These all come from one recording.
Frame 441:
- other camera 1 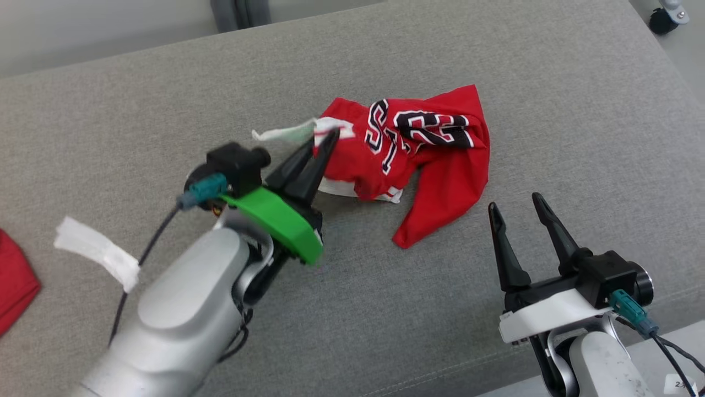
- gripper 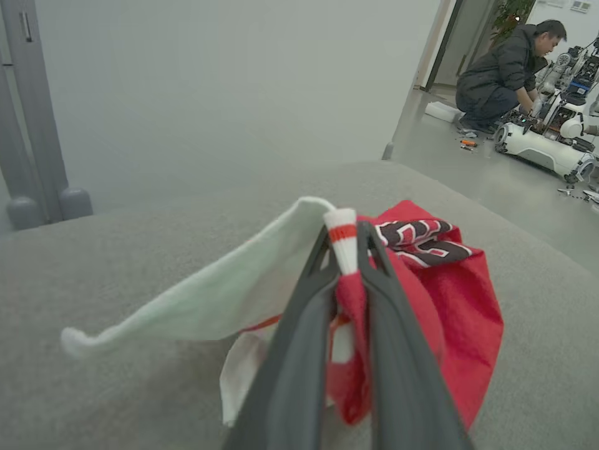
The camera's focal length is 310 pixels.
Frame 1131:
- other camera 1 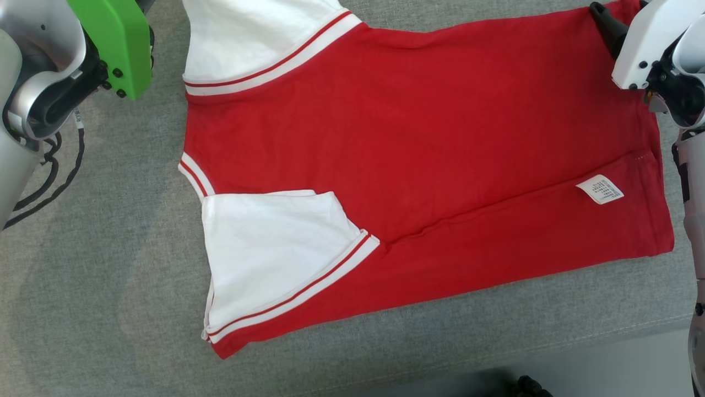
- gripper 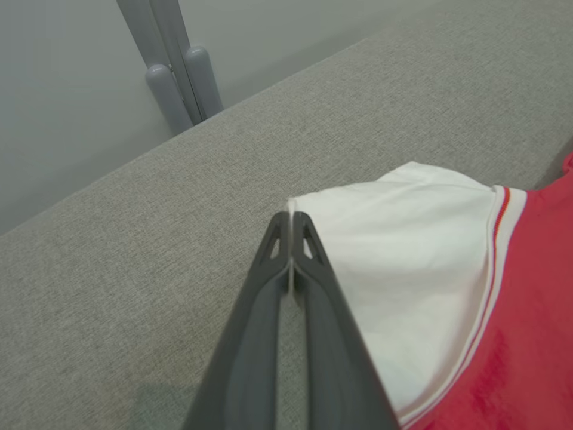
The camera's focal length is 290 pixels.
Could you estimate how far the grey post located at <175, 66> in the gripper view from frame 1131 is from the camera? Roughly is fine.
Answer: The grey post located at <175, 66> in the gripper view from frame 1131 has a depth from the camera of 45 centimetres.
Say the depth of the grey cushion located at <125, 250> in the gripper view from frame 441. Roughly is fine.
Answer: The grey cushion located at <125, 250> in the gripper view from frame 441 sits 30 centimetres from the camera.
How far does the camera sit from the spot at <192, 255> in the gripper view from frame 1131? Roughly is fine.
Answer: The distance between the lens and the spot at <192, 255> in the gripper view from frame 1131 is 19 centimetres.
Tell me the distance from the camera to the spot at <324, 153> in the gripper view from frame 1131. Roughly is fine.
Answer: The picture puts the spot at <324, 153> in the gripper view from frame 1131 at a depth of 23 centimetres.
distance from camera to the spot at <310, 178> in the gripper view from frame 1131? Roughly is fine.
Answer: As far as I can tell, the spot at <310, 178> in the gripper view from frame 1131 is 21 centimetres from the camera.
